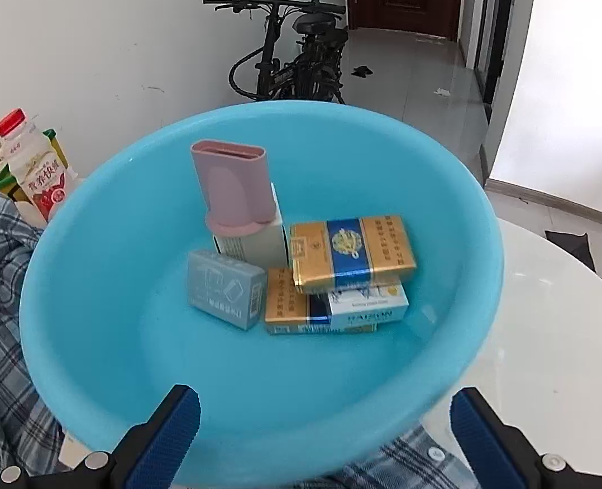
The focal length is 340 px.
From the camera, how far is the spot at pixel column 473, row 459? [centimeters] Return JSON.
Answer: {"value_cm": 7.7}
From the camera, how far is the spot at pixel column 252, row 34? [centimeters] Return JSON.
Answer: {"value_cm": 160.7}
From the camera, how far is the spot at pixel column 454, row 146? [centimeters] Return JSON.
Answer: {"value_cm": 166.1}
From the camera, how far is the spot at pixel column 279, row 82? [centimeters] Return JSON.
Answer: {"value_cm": 128.8}
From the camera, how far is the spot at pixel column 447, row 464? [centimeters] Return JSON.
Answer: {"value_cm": 17.3}
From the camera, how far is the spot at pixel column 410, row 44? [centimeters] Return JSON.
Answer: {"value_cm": 290.9}
